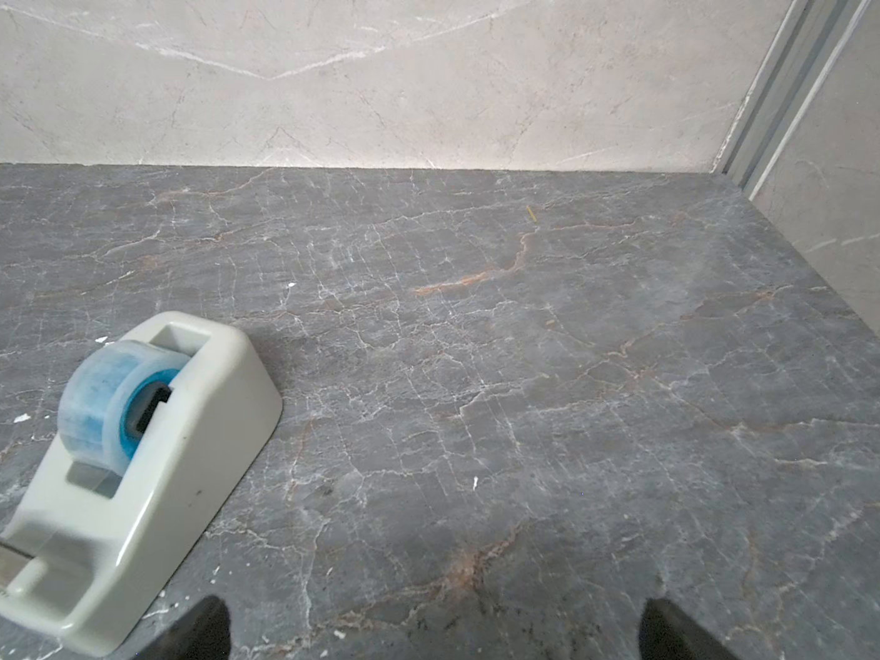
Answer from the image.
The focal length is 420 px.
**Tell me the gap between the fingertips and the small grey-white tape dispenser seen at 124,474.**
Around 5.0 in, I'd say.

